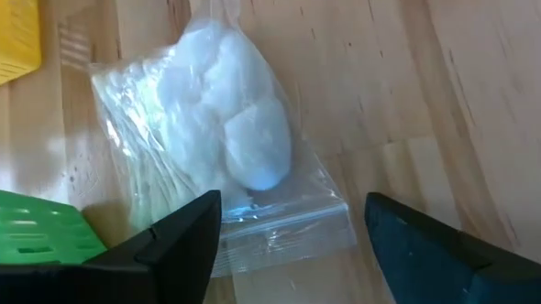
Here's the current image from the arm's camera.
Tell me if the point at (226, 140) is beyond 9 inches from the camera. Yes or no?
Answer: No
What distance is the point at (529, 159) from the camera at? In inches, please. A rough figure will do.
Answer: Around 4 inches
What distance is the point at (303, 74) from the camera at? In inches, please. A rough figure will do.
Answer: Around 5 inches
